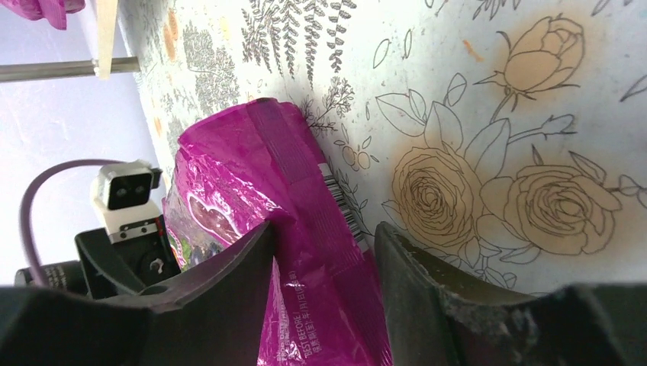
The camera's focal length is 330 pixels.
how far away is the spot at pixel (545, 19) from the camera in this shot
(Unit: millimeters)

78mm.

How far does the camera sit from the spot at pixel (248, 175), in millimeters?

142mm.

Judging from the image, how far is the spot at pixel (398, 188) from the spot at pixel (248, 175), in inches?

2.5in.

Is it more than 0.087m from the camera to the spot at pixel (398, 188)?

Yes.

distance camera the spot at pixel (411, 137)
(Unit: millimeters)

122mm.

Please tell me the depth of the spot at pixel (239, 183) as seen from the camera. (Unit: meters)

0.143m.

